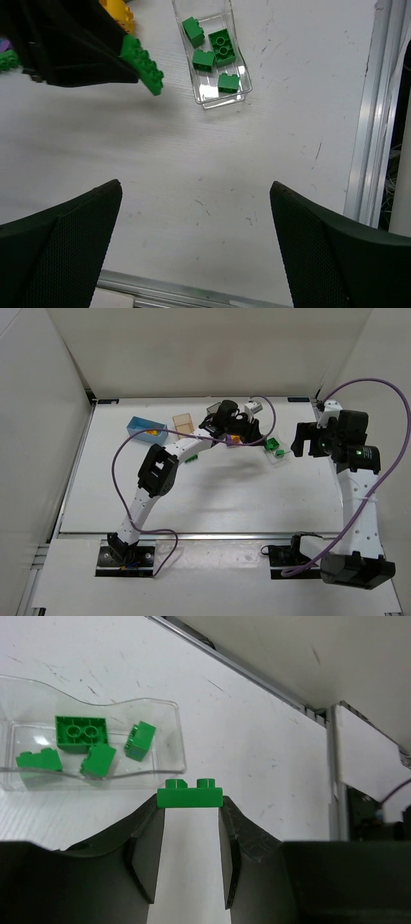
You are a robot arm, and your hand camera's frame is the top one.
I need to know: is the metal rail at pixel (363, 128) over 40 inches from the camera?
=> No
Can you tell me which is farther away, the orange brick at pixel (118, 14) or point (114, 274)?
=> Point (114, 274)
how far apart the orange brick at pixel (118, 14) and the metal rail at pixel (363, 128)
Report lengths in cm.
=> About 42.1 centimetres
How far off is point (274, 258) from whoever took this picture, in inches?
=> About 16.0 inches
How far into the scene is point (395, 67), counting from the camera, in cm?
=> About 41.4 centimetres
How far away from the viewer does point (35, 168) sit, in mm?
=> About 437 millimetres
